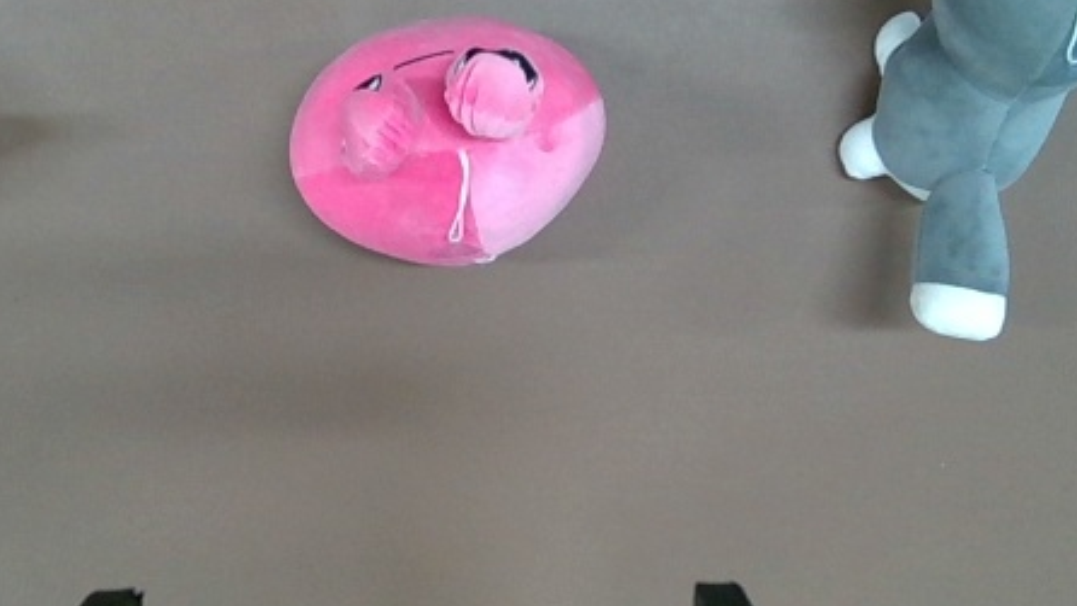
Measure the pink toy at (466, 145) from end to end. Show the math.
True span ≈ 16.8 cm
Edges: (308, 93), (581, 184)
Apparent span = sqrt((581 - 308)^2 + (184 - 93)^2) = 288 px
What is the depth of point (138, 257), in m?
0.669
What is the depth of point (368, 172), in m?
0.479
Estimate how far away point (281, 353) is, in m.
0.680
